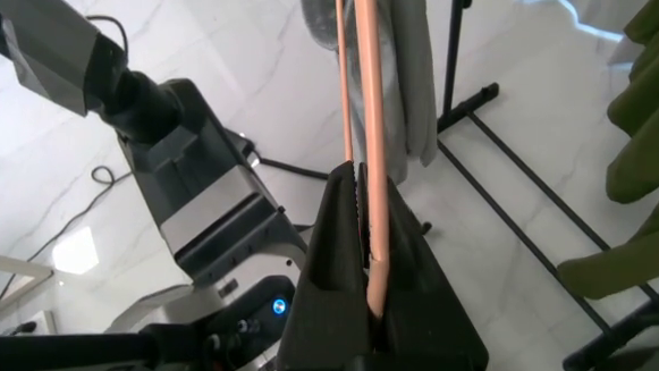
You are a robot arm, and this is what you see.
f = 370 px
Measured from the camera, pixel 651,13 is 24 inches away.
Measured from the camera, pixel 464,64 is 50 inches away.
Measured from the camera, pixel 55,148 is 60 inches away.
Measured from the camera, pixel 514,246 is 40 inches away.
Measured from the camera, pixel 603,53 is 46 inches away.
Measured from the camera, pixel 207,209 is 19 inches away.
